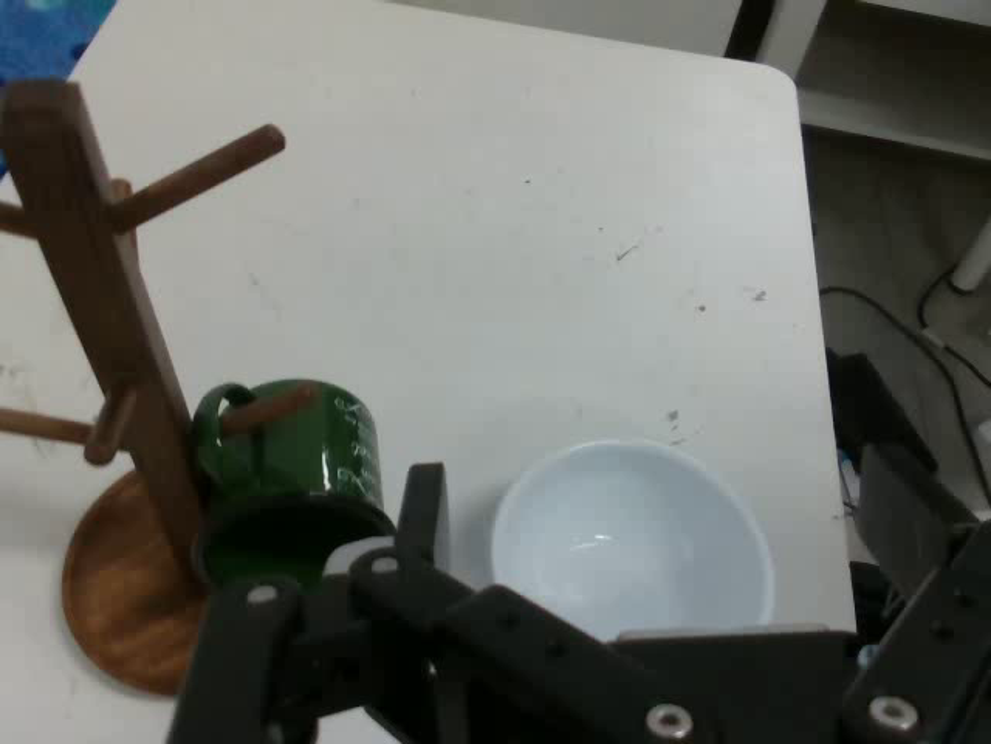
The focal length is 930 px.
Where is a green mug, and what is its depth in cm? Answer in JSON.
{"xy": [294, 489], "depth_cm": 40.2}
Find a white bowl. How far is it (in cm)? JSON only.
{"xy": [621, 535], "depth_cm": 54.1}
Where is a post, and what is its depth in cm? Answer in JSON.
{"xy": [50, 146], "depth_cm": 26.5}
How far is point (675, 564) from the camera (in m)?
0.528
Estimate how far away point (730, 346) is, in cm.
66.2
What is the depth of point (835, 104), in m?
1.555
